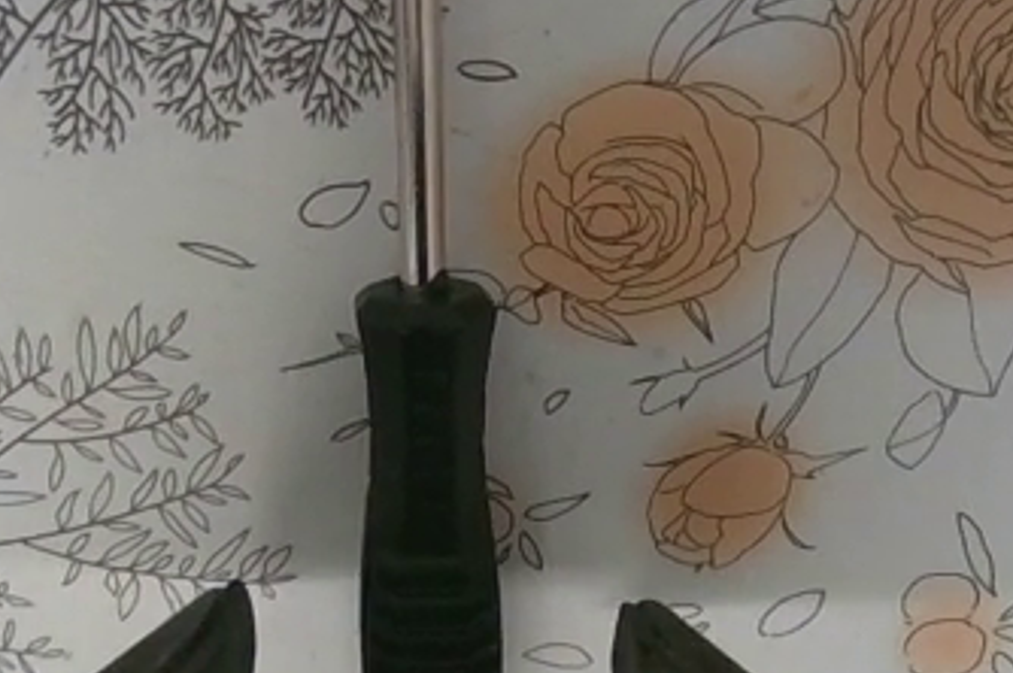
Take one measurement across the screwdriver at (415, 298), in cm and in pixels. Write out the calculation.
Real span ≈ 1.5 cm
Edges: (359, 299), (489, 297)
Span in the image = √((489 - 359)² + (299 - 297)²) = 130 px
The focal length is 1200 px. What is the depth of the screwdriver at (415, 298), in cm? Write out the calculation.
Depth = focal length × real span / span in the image = 1200 × 1.5 / 130 = 13.8 cm
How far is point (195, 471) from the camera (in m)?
0.151
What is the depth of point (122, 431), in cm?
14.9
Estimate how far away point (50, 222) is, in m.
0.137
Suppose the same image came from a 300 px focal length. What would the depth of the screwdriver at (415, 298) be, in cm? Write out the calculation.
Depth = focal length × real span / span in the image = 300 × 1.5 / 130 = 3.5 cm
